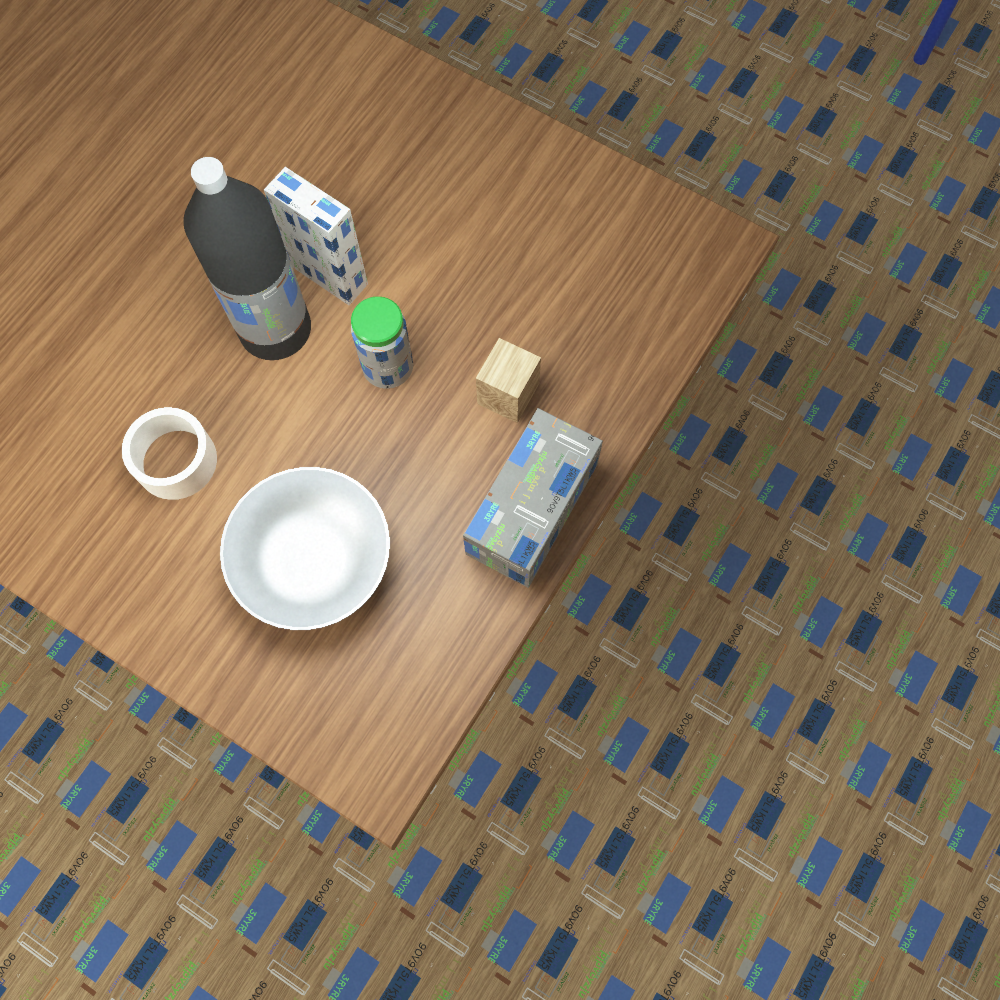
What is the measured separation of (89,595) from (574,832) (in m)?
0.92

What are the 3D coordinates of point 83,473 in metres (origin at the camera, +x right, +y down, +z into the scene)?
(-0.478, -0.030, 1.249)

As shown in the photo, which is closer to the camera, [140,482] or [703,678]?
[140,482]

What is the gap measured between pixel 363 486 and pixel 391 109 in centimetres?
51.5

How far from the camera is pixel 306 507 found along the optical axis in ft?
4.01

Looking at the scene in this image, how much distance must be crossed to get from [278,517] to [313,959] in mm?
860

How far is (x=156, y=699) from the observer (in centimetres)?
184.2

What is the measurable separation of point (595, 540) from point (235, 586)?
0.89 metres

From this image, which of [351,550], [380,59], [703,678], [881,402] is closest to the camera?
[351,550]

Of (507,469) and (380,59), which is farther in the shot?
(380,59)

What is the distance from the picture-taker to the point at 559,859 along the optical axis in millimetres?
1757

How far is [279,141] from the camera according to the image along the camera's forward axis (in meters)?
1.39

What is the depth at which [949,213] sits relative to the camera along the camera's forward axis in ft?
7.00

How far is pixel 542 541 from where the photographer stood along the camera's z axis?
1141 millimetres

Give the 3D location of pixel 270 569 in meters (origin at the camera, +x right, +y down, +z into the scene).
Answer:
(-0.254, 0.077, 1.206)

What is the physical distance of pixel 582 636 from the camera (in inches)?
73.71

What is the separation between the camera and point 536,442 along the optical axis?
3.858ft
